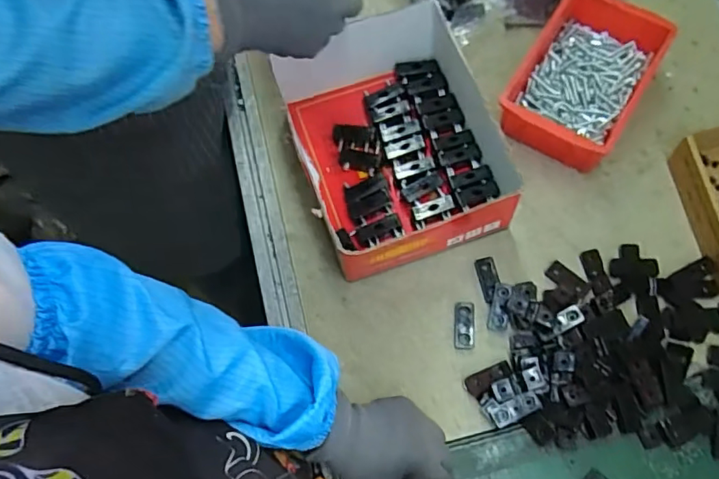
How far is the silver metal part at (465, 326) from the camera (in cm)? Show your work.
Opposite edges: (464, 302), (464, 350)
Real size ≈ 5.2 cm
Apparent size = 350 − 302 = 48 px
Focal length ≈ 530 px
Depth = focal length × real size ÷ apparent size = 530 × 5.2 ÷ 48 = 57.4 cm
